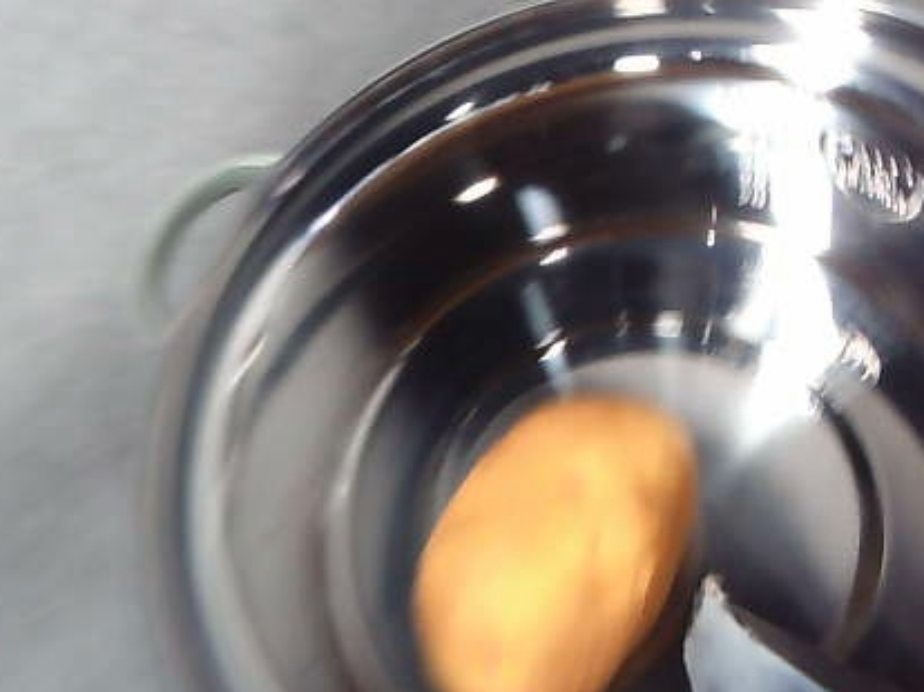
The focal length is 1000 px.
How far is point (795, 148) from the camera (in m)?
0.26
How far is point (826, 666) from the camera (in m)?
0.11
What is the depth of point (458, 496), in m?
0.27
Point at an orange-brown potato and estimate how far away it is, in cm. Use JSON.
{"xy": [559, 554], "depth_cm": 24.9}
